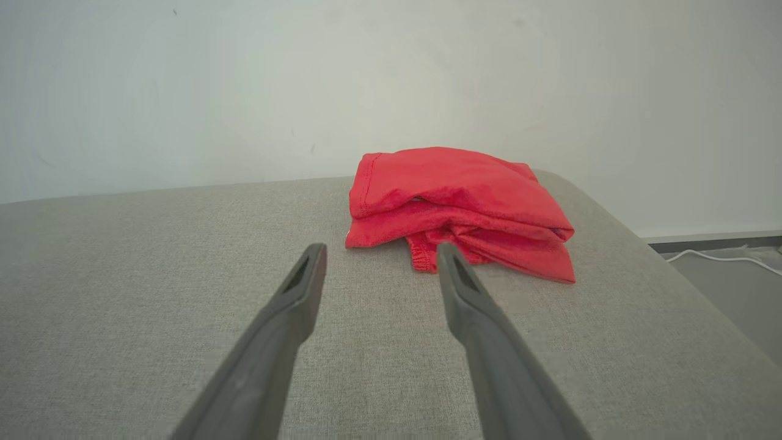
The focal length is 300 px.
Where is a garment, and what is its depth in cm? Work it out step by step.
Position in the image: (459, 202)
Edges: (349, 203), (567, 220)
Apparent size = √((567 - 349)² + (220 - 203)²) = 219 px
True size ≈ 19.6 cm
Depth = focal length · true size / apparent size = 300 · 19.6 / 219 = 26.8 cm
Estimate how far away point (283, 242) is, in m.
0.31
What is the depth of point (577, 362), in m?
0.21
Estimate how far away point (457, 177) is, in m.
0.28
